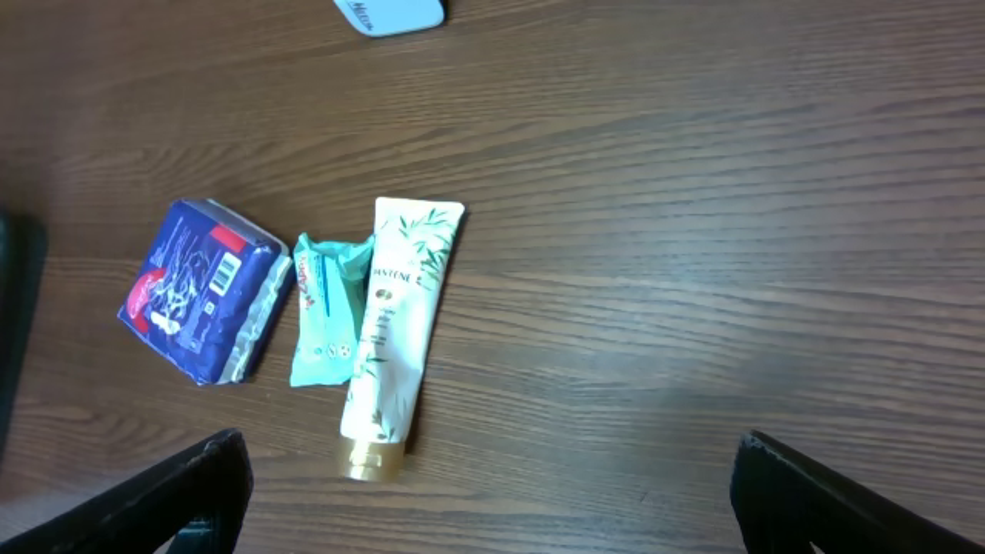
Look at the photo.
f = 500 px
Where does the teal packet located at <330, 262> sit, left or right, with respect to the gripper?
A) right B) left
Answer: B)
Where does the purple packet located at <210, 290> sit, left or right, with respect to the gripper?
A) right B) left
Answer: B)
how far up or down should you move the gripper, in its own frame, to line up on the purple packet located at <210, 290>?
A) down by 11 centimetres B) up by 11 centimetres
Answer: A)
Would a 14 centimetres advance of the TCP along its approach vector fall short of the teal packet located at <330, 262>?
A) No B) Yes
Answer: B)
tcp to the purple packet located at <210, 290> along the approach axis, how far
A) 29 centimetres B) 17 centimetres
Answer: A)
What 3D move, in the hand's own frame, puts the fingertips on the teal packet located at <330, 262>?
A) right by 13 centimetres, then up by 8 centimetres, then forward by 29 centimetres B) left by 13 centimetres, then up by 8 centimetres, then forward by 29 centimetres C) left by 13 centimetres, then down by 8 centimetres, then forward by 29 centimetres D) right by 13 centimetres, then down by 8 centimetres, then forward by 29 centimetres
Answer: C)
